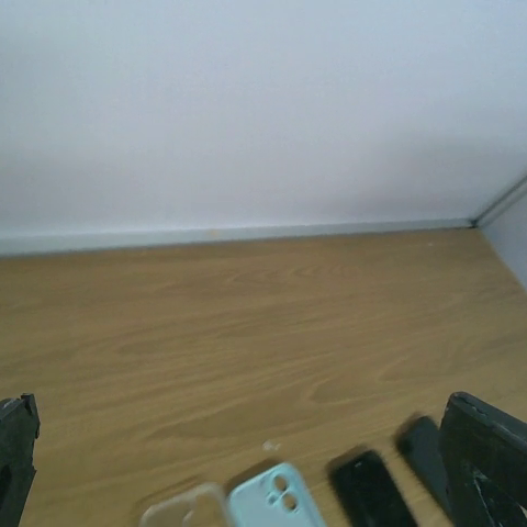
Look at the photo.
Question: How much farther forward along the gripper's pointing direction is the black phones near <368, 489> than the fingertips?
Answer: 22.8 centimetres

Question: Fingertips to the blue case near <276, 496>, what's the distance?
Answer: 36.3 centimetres

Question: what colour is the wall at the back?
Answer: the wall is a pale, slightly bluish white.

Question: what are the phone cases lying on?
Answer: they're lying on a flat brown surface that looks like wood.

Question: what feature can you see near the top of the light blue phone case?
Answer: round camera cutouts

